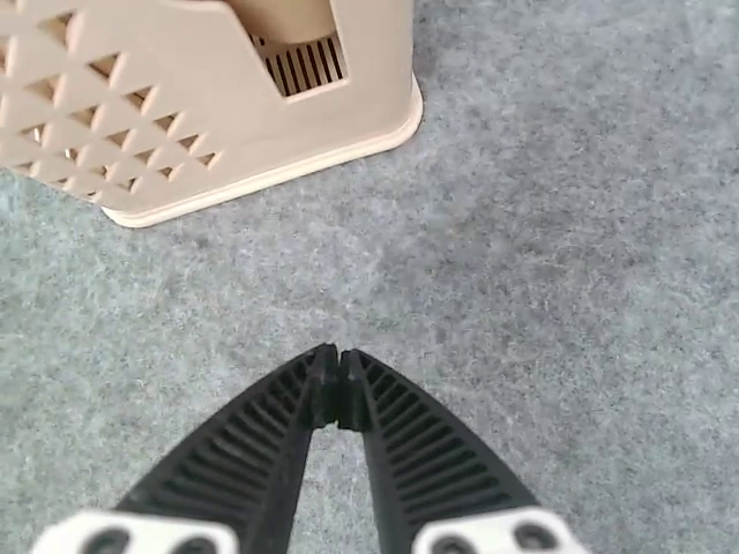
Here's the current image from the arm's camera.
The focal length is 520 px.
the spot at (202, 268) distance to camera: 0.22 m
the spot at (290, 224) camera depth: 0.22 m
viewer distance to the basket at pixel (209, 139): 0.18 m
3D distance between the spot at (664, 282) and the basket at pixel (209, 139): 0.18 m
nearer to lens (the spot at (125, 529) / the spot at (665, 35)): The spot at (125, 529)
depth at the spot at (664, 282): 0.20 m
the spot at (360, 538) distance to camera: 0.20 m
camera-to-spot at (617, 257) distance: 0.20 m
